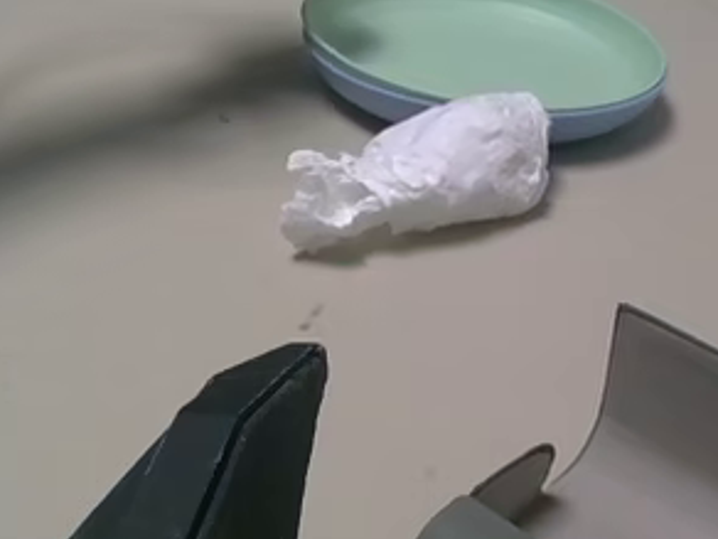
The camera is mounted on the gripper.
How far does the spot at (x=352, y=242) lie from the point of view of this shot? Answer in cm. No need to be exact.
Answer:
37
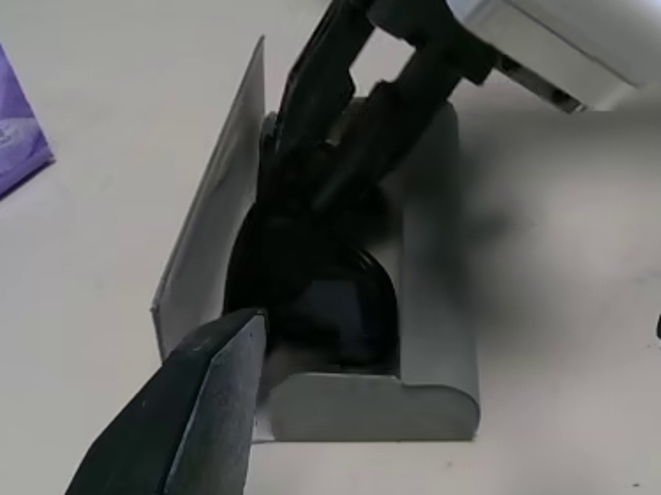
How far does the spot at (x=654, y=27) lie from the point of view of this shot? Answer in cm. No need to be exact.
Answer:
11
